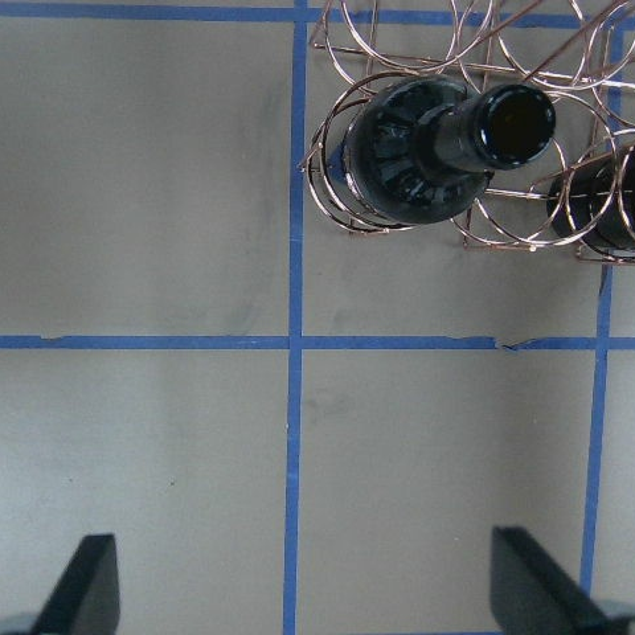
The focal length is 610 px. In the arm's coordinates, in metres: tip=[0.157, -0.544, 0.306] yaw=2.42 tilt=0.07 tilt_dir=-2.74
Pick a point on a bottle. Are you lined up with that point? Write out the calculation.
Bottle: at (420, 152)
Going straight down, the gripper lands at: (260, 381)
Gap right in the image ≈ 0.065 m
Gap up in the image ≈ 0.125 m
Image right, in the arm's axes = (cos(yaw), sin(yaw)) = (cos(2.42), sin(2.42)) = (-0.751, 0.661)
Image up, in the arm's axes = (-sin(yaw), cos(yaw)) = (-0.661, -0.751)
Move = gap right × image right + gap up × image up = 0.065 × (-0.751, 0.661) + 0.125 × (-0.661, -0.751) = (-0.131, -0.051) m
Goal = tip + move = (0.157, -0.544) + (-0.131, -0.051) = (0.026, -0.595) m
Length of the move = √((-0.131)² + (-0.051)²) = 0.141 m
Lined up (within 0.02 m)? 0.141 ≥ 0.02, so no
